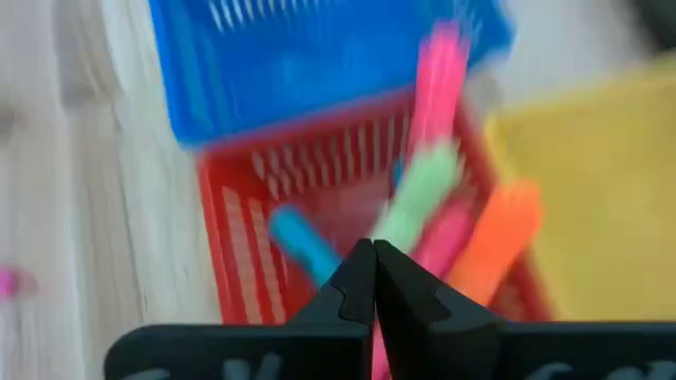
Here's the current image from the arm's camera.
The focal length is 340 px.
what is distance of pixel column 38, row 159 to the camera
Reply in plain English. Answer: The z-distance from the camera to pixel column 38, row 159 is 20.9 cm.
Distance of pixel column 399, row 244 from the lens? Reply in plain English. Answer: Along the camera's viewing axis, pixel column 399, row 244 is 13.3 cm out.
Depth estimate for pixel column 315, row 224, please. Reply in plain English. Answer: Pixel column 315, row 224 is at a depth of 18.6 cm.
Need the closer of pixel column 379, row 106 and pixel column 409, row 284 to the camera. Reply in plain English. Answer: Depth-wise, of pixel column 379, row 106 and pixel column 409, row 284, the nearer is pixel column 409, row 284.
